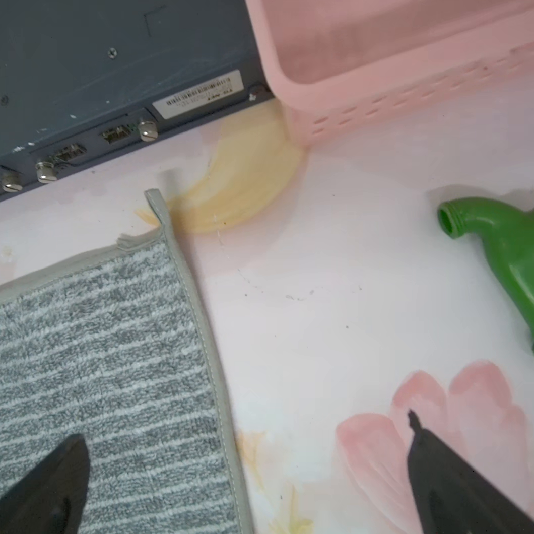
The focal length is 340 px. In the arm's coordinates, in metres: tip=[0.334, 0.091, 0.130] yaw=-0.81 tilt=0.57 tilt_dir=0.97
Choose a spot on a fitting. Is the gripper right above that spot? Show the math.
Fitting: at (520, 272)
Where the gripper would land: (272, 368)
Offset right in the picture ≈ 0.130 m
Offset up in the picture ≈ 0.053 m
Picture right, in the arm's axes = (cos(yaw), sin(yaw)) = (cos(-0.81), sin(-0.81)) = (0.689, -0.724)
Picture up, in the arm's axes = (-sin(yaw), cos(yaw)) = (0.724, 0.689)
Move = offset right × picture right + offset up × picture up = 0.130 × (0.689, -0.724) + 0.053 × (0.724, 0.689) = (0.128, -0.058) m
Goal = tip + move = (0.334, 0.091) + (0.128, -0.058) = (0.462, 0.033) m
Distance to move = √(0.128² + (-0.058)²) = 0.141 m
Lined up (within 0.02 m)? 0.141 ≥ 0.02, so no
